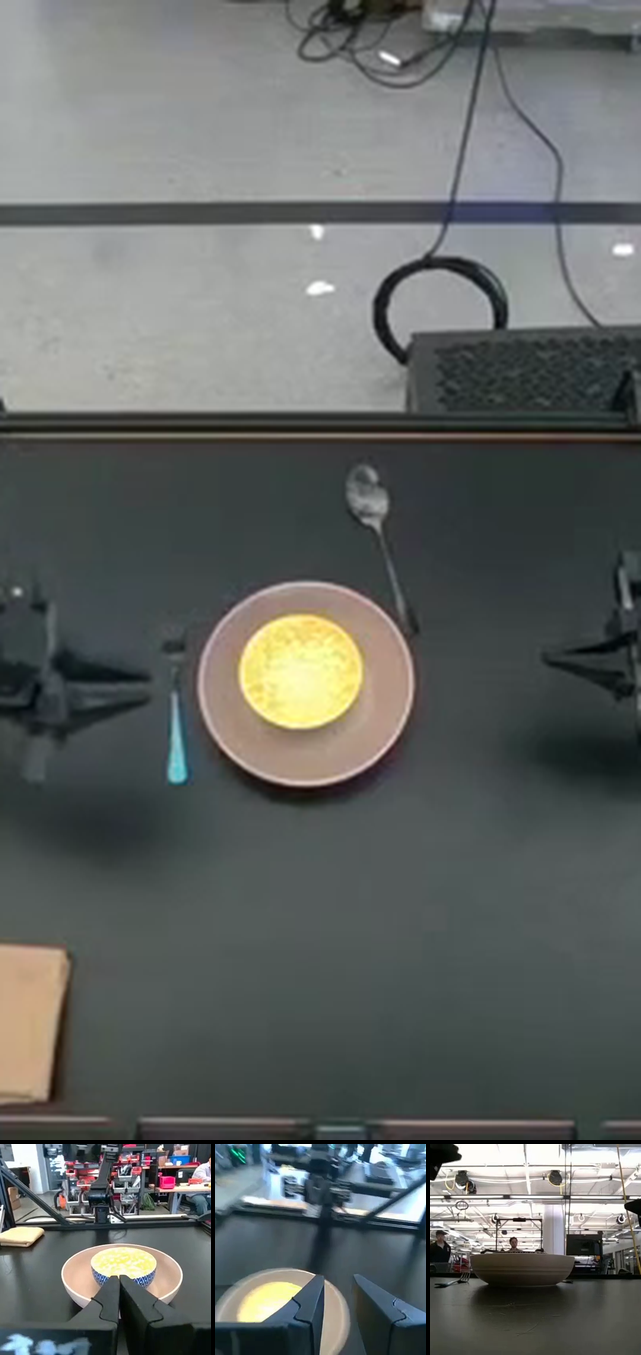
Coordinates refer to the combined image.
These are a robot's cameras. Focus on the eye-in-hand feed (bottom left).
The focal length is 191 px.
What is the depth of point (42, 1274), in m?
0.436
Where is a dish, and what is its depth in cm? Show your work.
Pixel: (123, 1263)
Edge pixels: (90, 1264), (155, 1268)
Span in pixels = √((155 − 90)² + (1268 − 1264)²) = 65 px
Actual span ≈ 11.2 cm
Depth = focal length × actual span ÷ span in pixels = 191 × 11.2 ÷ 65 = 32.9 cm
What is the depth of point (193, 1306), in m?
0.326
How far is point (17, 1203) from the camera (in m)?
3.723
